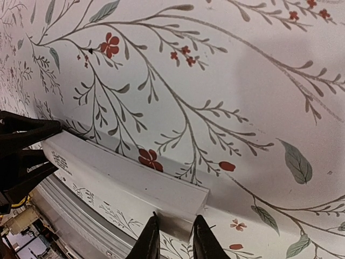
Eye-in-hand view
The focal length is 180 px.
<question>With 20 centimetres more along my pointing direction, would I still be short of the rail located at <75, 218>?</question>
<answer>No</answer>
<question>Should you shift left or right to be lined up with the rail located at <75, 218>?</question>
<answer>left</answer>
